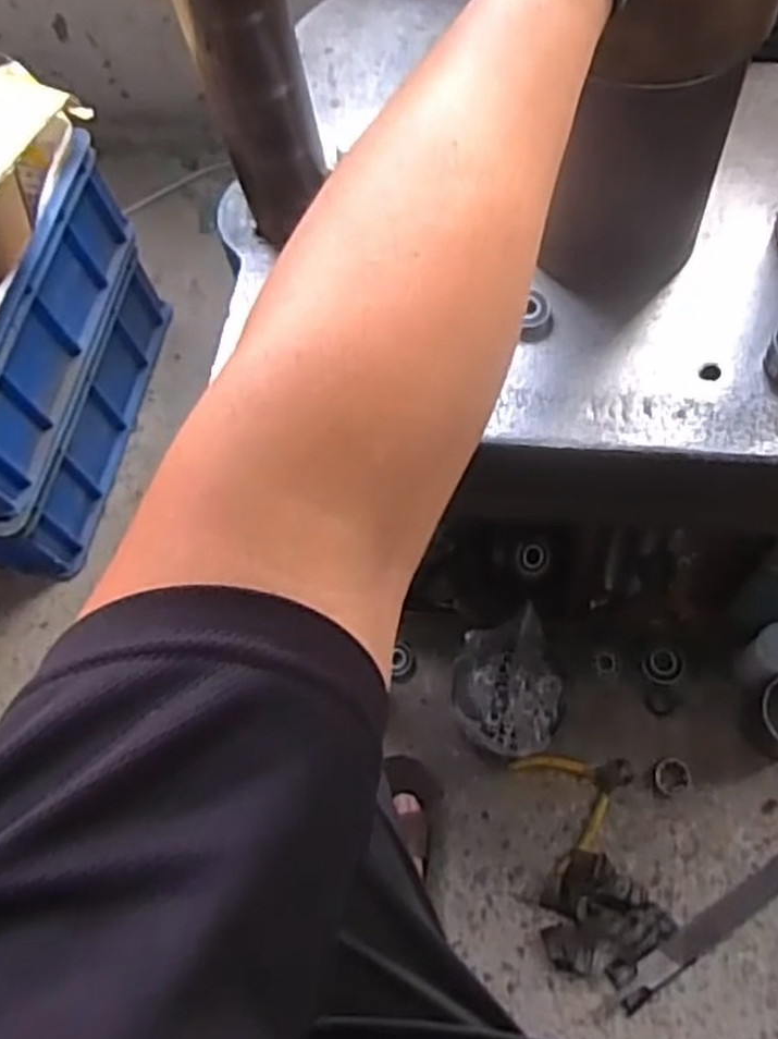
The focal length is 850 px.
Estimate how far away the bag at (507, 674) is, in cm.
85.2
